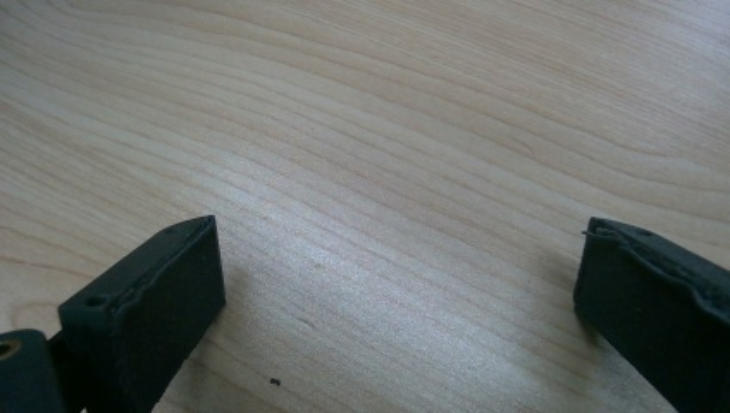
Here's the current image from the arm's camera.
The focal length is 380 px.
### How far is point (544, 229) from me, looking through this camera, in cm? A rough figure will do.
10

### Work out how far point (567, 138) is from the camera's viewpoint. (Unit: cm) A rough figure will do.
12

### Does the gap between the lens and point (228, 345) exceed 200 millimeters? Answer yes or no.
no

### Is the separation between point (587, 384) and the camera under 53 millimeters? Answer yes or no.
no

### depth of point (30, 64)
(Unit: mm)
135

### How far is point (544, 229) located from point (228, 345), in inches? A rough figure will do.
4

